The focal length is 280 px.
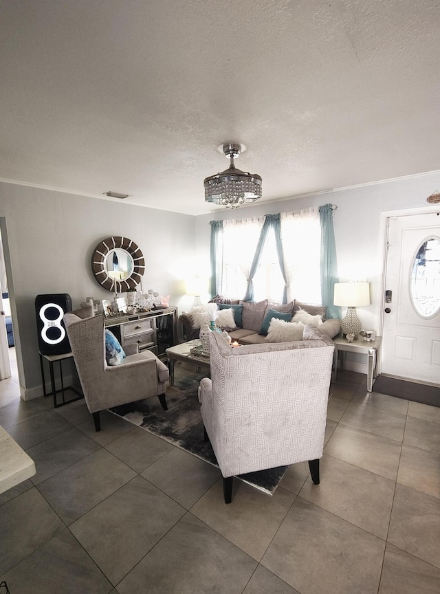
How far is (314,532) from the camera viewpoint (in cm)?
163

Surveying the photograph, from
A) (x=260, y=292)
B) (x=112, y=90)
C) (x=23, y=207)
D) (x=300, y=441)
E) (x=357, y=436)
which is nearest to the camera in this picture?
(x=112, y=90)

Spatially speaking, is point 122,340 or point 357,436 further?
point 122,340

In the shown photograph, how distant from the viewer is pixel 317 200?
13.3ft

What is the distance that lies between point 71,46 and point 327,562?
111 inches

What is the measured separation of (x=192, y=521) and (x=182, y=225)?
180 inches

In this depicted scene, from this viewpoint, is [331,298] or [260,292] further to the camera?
[260,292]

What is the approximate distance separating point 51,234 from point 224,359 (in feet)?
9.99

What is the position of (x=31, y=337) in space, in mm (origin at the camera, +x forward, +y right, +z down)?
(3324, -2269, 492)

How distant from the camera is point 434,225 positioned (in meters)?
3.26

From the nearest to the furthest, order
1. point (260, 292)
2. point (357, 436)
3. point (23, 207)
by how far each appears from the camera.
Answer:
point (357, 436) < point (23, 207) < point (260, 292)

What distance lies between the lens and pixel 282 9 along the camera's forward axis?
106 cm

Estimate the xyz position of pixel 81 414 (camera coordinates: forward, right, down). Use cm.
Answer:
(299, -150, 127)

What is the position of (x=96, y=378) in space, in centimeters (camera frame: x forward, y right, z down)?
(260, -116, 77)

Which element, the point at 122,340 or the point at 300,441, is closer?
the point at 300,441

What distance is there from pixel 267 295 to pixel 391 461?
2935mm

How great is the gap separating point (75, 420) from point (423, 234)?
4478 mm

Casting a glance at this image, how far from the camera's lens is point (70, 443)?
2.51 metres

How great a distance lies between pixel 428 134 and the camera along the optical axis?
7.08 ft

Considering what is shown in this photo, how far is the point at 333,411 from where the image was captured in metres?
2.95

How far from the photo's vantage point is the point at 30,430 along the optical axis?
2.71 metres

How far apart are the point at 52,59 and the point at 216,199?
4.11 feet

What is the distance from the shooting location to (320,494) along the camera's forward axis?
191cm
